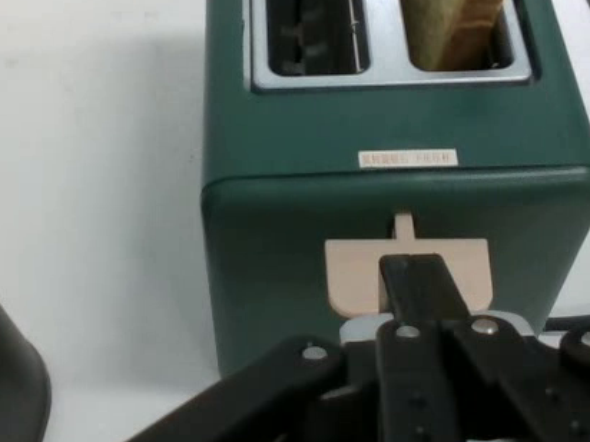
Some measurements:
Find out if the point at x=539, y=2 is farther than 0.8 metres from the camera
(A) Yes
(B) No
(B) No
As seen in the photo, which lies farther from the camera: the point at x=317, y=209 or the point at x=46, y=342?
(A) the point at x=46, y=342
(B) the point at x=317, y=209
(A) the point at x=46, y=342
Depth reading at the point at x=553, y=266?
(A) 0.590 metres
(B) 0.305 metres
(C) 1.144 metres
(B) 0.305 metres
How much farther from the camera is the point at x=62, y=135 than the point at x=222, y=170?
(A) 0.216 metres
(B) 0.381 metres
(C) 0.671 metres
(A) 0.216 metres
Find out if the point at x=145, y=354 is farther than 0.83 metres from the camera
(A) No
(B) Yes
(A) No
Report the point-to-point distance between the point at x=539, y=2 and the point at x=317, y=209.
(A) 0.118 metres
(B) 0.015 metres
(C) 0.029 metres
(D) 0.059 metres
(A) 0.118 metres
